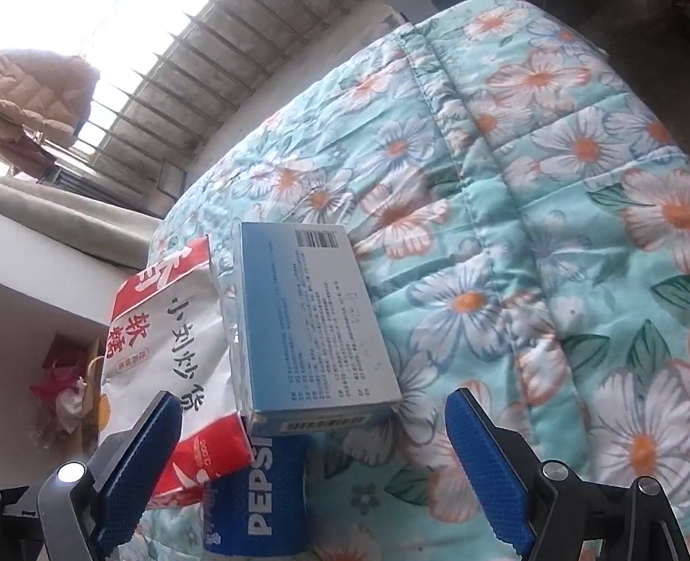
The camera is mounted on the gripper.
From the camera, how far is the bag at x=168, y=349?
about 8.5 in
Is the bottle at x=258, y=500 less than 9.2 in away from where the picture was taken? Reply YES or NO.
YES
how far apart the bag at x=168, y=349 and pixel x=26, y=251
about 50.8 in
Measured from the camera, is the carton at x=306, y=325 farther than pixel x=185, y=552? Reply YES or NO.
NO
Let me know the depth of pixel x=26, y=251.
about 38.2 in
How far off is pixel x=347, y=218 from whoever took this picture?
about 10.6 in
